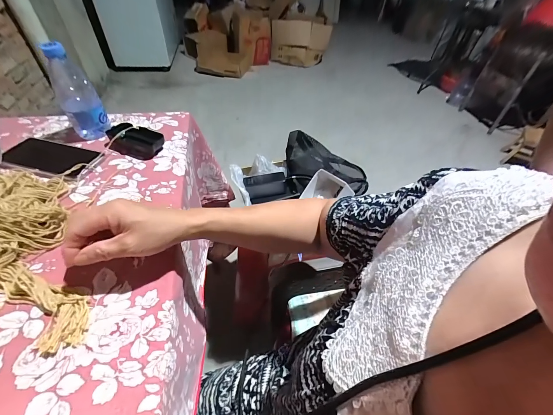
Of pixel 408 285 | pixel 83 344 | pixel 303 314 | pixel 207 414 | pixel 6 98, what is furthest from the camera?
pixel 6 98

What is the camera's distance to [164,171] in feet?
1.565

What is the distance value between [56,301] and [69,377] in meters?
0.083

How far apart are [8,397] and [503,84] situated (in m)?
2.894

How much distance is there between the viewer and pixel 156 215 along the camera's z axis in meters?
0.300

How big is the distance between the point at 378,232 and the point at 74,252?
32.4cm

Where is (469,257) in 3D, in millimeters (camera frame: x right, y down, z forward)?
(133, 35, 181)

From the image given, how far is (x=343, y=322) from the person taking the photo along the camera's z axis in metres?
0.244

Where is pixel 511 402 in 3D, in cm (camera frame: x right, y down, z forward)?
(11.2, 9.3, 12.5)

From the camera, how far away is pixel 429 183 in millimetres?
241

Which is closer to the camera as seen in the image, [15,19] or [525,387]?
[525,387]

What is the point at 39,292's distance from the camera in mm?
299

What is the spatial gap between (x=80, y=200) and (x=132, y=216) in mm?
206

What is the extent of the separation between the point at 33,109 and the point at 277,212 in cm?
235.4

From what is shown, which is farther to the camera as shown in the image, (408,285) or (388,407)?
(408,285)

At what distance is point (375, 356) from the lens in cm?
19.5

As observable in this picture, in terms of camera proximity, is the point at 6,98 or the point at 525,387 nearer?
the point at 525,387

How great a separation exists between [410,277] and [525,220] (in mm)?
81

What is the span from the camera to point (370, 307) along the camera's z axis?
22.6 centimetres

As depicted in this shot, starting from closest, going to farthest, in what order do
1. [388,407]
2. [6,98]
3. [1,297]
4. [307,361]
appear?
1. [388,407]
2. [307,361]
3. [1,297]
4. [6,98]

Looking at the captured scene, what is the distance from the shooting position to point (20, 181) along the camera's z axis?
401 mm

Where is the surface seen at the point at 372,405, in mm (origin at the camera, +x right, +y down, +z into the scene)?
(66, 135, 179)

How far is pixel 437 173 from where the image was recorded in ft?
0.790
